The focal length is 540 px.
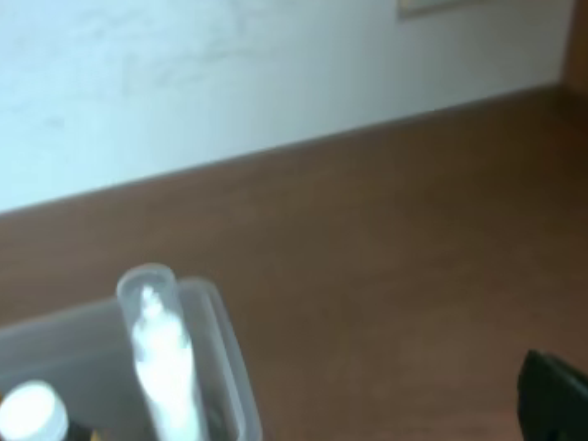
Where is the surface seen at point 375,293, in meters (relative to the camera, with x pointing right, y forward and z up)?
(0.065, 0.458, -0.059)

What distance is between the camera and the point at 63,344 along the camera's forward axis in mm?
323

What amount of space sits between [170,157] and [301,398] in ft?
1.222

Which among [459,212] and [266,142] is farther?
[266,142]

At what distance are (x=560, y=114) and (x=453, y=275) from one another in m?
0.333

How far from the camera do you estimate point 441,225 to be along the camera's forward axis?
52.6 cm

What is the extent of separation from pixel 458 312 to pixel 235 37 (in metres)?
0.371

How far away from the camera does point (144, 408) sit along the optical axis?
373 mm

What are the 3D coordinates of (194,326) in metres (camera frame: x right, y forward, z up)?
(-0.065, 0.342, -0.068)

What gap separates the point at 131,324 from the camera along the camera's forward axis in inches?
10.75

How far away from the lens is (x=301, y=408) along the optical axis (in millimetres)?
371

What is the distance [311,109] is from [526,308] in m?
0.348

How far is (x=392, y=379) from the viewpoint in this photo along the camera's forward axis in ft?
1.273

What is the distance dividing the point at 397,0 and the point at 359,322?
39.1 centimetres

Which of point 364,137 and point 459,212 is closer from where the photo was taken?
point 459,212

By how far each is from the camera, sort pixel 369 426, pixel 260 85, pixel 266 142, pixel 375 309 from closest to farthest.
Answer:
pixel 369 426
pixel 375 309
pixel 260 85
pixel 266 142

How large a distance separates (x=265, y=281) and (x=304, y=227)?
0.286ft

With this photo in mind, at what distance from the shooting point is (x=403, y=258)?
0.491 meters

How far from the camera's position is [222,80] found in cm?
61.6

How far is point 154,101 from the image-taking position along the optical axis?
60.5cm

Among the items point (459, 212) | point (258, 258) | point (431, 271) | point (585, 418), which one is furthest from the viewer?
point (459, 212)

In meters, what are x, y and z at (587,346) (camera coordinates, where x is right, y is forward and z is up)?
(0.198, 0.401, -0.085)

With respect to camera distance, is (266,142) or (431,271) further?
(266,142)
